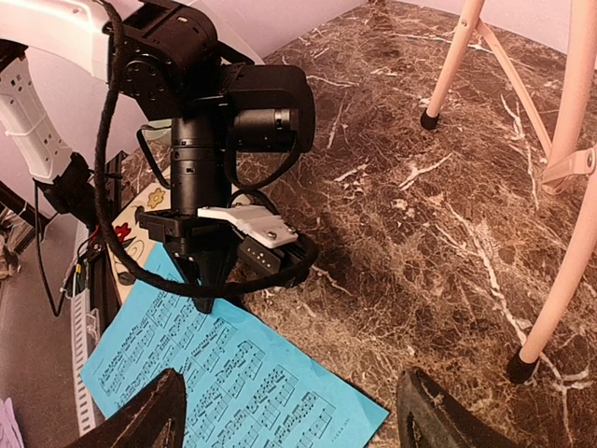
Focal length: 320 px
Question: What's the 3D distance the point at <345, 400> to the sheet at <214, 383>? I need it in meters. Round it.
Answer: 0.12 m.

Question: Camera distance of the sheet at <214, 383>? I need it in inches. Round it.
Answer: 10 in.

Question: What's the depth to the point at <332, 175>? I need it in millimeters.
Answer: 347 mm.

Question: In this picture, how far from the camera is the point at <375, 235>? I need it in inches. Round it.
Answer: 11 in.

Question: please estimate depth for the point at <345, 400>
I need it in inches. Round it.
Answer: 8 in.

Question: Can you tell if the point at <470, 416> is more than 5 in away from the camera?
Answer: No.

